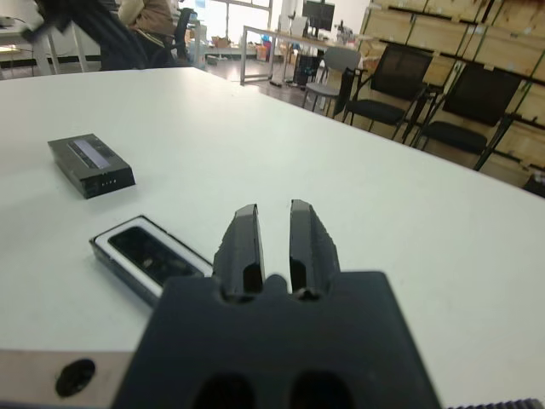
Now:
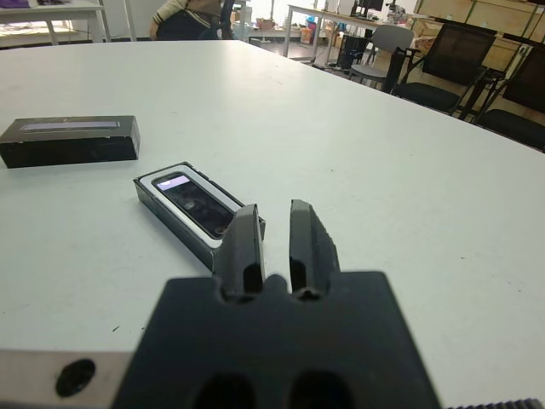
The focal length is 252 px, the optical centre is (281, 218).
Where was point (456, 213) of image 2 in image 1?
[398, 240]
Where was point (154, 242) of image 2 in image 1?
[113, 303]
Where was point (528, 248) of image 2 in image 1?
[459, 268]
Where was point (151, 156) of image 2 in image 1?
[106, 205]
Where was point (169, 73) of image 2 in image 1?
[121, 108]
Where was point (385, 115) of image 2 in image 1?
[335, 144]
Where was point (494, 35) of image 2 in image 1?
[432, 54]
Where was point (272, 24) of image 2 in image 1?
[228, 42]
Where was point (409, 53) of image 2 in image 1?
[357, 72]
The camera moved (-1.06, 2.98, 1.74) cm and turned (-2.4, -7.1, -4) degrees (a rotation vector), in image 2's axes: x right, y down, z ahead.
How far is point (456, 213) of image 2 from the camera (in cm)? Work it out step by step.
Same point in image 1: (398, 240)
Lens distortion: small
Corrected for the turn = (398, 240) rotated by (2.4, 7.1, 4) degrees = (436, 240)
Shift in y = 240 - 213 = 27 px
Pixels from centre = 240 - 218 = 22 px
Depth = (focal length · move down - pixels from centre · move ahead) / shift = (252 · 2.98 - 22 · 1.74) / 27 = (750.96 - 38.28) / 27 = 712.68 / 27 = 26.4 cm
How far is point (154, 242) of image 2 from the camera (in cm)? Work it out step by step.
Same point in image 1: (113, 303)
Lens distortion: small
Corrected for the turn = (113, 303) rotated by (2.4, 7.1, 4) degrees = (152, 276)
Shift in y = 276 - 242 = 34 px
Pixels from centre = 276 - 218 = 58 px
Depth = (focal length · move down - pixels from centre · move ahead) / shift = (252 · 2.98 - 58 · 1.74) / 34 = (750.96 - 100.92) / 34 = 650.04 / 34 = 19.1 cm
